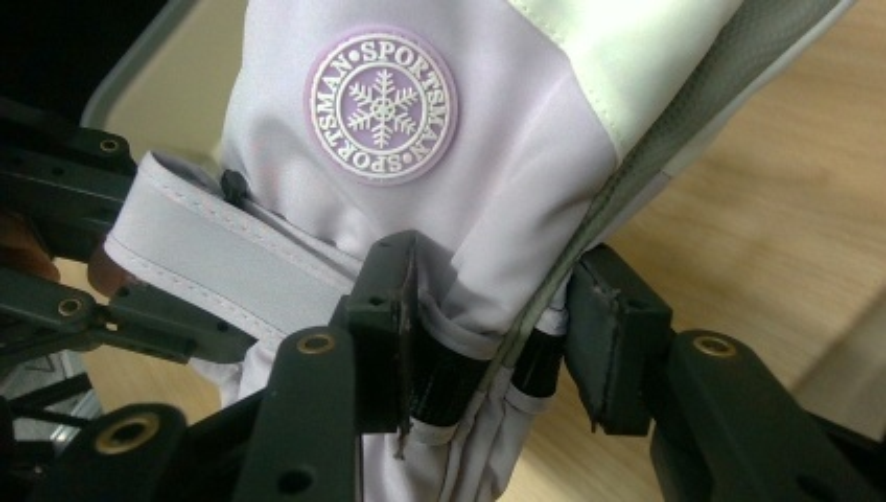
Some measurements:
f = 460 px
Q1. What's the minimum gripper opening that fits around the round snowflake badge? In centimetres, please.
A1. 2.8

